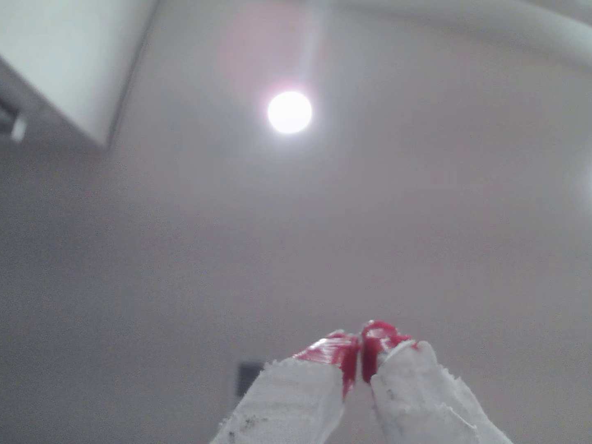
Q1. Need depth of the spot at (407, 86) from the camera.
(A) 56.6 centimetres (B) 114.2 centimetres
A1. (B) 114.2 centimetres

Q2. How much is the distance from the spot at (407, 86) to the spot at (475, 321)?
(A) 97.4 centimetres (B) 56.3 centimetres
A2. (B) 56.3 centimetres

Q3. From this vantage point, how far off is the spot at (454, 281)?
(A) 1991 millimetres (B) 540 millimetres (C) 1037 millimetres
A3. (C) 1037 millimetres

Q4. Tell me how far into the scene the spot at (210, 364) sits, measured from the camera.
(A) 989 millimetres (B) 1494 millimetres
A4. (A) 989 millimetres

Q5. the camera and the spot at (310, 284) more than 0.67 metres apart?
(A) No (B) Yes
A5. (B) Yes

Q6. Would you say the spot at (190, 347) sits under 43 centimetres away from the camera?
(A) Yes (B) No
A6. (B) No

